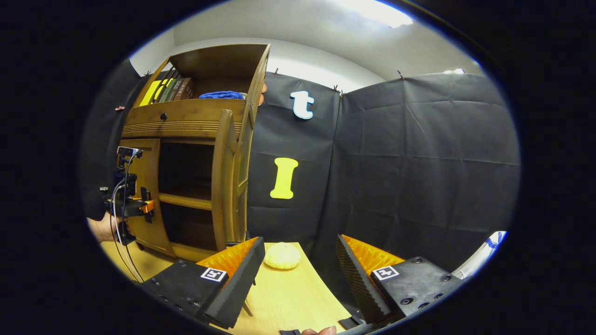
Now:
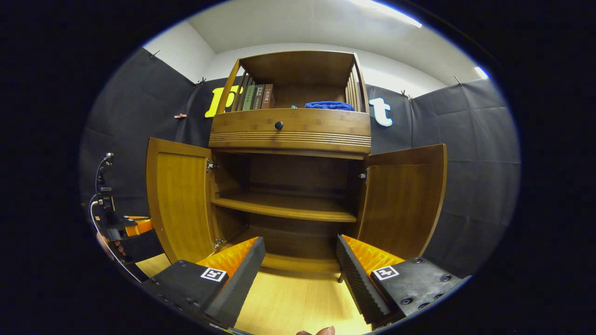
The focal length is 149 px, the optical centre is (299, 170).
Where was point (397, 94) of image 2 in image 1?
[328, 89]
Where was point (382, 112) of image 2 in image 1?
[303, 105]
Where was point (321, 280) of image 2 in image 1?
hidden
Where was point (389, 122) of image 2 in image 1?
[309, 115]
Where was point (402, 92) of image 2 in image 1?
[334, 87]
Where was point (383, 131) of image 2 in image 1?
[301, 125]
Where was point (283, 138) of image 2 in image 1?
[166, 127]
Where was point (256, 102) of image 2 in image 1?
[171, 95]
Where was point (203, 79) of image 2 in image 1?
[148, 72]
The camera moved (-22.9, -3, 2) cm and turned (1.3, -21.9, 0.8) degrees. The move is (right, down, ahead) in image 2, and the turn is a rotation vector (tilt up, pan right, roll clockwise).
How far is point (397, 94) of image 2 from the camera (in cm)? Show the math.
In image 1: (328, 89)
Lens distortion: too large to triangulate
Depth by eye ≈ 95.5 cm
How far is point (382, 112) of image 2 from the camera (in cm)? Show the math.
In image 1: (303, 105)
Lens distortion: too large to triangulate
Depth by eye ≈ 92.8 cm
